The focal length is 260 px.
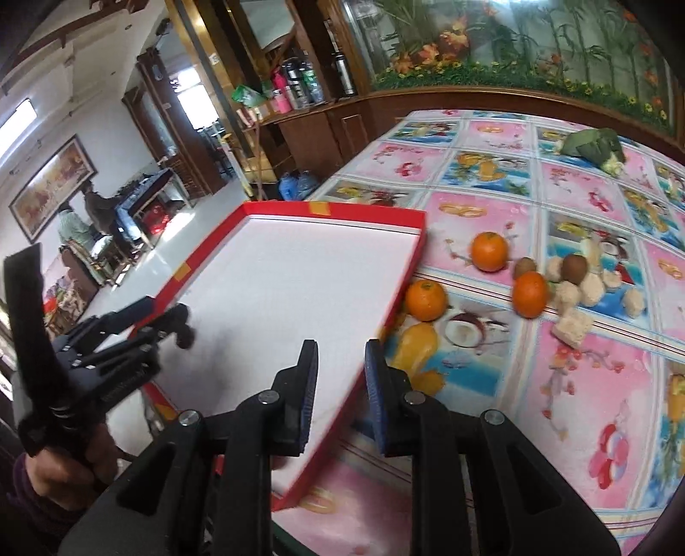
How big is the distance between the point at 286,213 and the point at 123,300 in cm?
299.1

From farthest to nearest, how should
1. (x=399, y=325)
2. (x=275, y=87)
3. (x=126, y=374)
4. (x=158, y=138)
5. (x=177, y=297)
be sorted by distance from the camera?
(x=158, y=138)
(x=275, y=87)
(x=177, y=297)
(x=399, y=325)
(x=126, y=374)

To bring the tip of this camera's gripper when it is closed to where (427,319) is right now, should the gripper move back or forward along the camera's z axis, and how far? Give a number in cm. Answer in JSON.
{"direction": "forward", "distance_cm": 5.5}

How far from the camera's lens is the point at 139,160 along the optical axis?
3347mm

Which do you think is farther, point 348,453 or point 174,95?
point 174,95

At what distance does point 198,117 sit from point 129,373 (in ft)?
14.233

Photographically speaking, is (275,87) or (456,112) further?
(275,87)

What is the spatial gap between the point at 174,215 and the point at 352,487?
4.320m

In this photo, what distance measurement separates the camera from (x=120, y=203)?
242.8cm

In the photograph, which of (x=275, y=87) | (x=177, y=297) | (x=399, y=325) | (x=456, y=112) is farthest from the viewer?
(x=275, y=87)

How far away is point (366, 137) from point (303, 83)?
616 mm

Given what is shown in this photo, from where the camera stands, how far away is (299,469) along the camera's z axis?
138 millimetres

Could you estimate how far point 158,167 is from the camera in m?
3.666

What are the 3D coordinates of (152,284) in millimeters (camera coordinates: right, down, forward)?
(-1849, 21, 2132)

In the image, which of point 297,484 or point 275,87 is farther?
point 275,87

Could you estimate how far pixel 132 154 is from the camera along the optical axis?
319.5 cm

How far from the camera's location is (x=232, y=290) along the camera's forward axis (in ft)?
0.879

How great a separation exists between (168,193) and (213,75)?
259.8 centimetres

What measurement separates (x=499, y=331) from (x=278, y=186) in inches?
85.23

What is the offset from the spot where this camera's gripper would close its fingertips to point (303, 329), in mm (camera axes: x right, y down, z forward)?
(-31, 3, 83)

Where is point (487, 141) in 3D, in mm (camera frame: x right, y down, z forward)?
(267, -253, 370)

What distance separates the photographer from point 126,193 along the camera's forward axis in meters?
2.704

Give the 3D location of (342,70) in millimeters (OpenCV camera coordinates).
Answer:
(20, -1243, 1178)

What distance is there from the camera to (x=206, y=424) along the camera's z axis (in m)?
0.066

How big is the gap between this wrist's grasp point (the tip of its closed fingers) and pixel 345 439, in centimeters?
6.8

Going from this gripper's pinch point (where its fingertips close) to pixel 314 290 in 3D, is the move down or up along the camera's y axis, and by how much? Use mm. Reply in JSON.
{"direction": "up", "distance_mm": 29}

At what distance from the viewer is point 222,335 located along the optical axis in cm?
23.0
